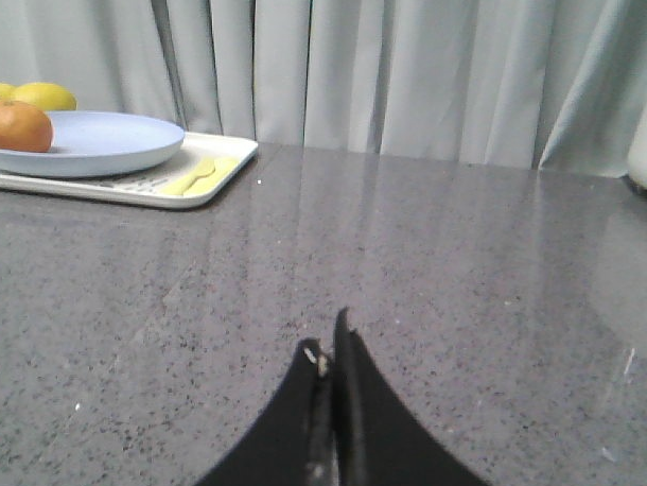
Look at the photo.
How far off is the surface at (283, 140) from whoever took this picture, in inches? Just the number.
30.1
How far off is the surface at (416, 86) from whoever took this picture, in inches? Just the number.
28.1
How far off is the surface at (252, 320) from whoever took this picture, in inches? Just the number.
12.4
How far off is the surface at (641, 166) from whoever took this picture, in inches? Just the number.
25.3
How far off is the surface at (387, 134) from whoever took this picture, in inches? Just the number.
29.2
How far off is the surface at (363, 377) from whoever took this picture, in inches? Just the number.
3.7
